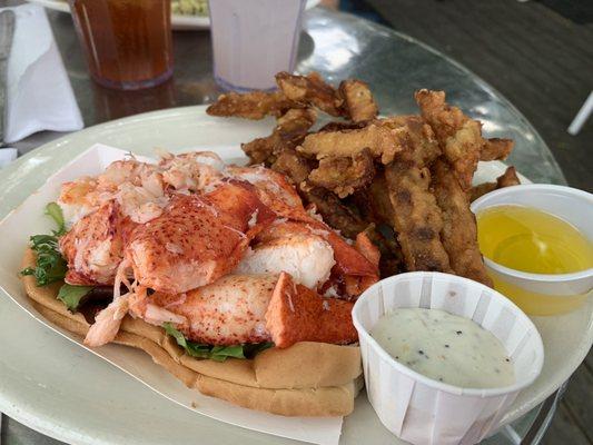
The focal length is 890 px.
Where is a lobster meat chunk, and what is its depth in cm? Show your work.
Position in the image: (196, 238)
Edges: (134, 274), (262, 203)
Size in the image = √((262 - 134)² + (274 - 203)²) = 146 px
Physical size ≈ 6.4 cm
Depth = focal length × physical size / size in the image = 890 × 6.4 / 146 = 39.0 cm
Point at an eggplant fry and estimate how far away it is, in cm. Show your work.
Position in the image: (457, 225)
Edges: (438, 159), (475, 280)
Size in the image = √((475 - 438)² + (280 - 159)²) = 127 px
Physical size ≈ 5.9 cm
Depth = focal length × physical size / size in the image = 890 × 5.9 / 127 = 41.3 cm
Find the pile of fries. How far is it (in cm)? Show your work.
Position in the image: (379, 168)
Edges: (224, 95), (475, 224)
Size in the image = √((475 - 224)² + (224 - 95)²) = 282 px
Physical size ≈ 13.8 cm
Depth = focal length × physical size / size in the image = 890 × 13.8 / 282 = 43.6 cm
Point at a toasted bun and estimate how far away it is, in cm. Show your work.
Position in the image: (233, 376)
Edges: (29, 296), (353, 396)
Size in the image = √((353 - 29)² + (396 - 296)²) = 339 px
Physical size ≈ 14.3 cm
Depth = focal length × physical size / size in the image = 890 × 14.3 / 339 = 37.5 cm
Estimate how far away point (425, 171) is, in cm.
42.7
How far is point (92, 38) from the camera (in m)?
0.579
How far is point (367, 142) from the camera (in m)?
0.426
